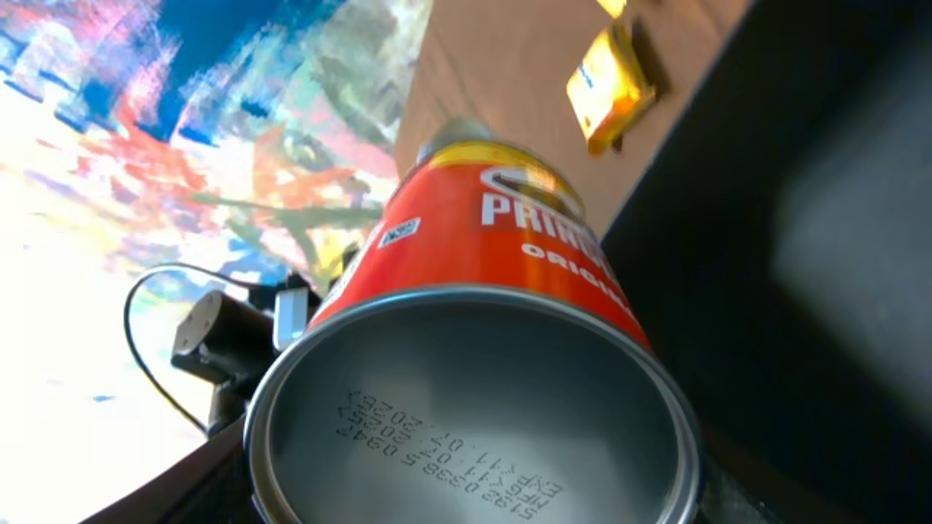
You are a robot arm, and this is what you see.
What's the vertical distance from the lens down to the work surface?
226 millimeters
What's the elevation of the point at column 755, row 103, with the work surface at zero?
47 millimeters
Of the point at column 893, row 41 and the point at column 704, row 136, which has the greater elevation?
The point at column 704, row 136
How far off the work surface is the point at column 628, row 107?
18 millimeters
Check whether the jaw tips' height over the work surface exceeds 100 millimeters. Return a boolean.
True
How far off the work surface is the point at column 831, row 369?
0 millimeters
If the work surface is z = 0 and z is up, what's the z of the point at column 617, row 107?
22 millimeters
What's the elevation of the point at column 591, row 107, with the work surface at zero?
23 millimeters
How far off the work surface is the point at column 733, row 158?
37 millimeters
